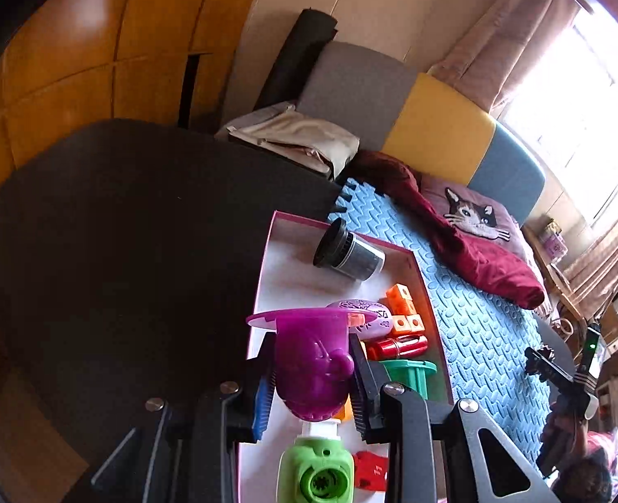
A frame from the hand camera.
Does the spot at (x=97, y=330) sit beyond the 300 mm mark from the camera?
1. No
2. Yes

1

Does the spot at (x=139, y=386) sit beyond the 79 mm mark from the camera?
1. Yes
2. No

1

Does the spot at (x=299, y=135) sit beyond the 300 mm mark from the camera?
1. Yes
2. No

1

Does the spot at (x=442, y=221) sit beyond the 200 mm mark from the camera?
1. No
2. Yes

2

